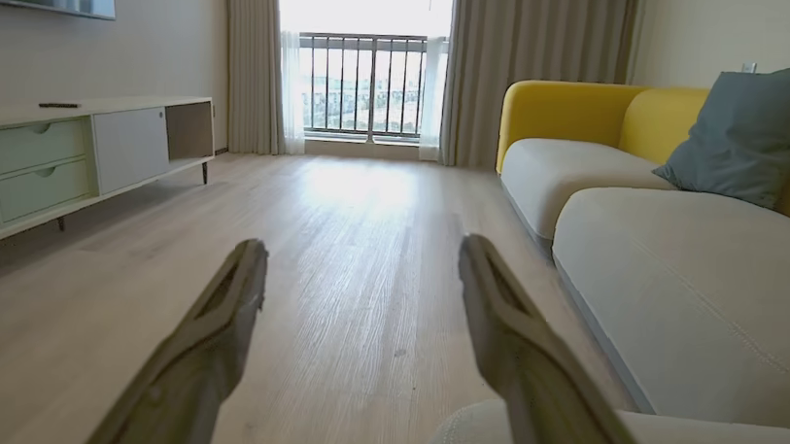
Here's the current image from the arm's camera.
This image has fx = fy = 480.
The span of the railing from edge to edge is 3.0 ft.
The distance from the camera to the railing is 12.7 ft.
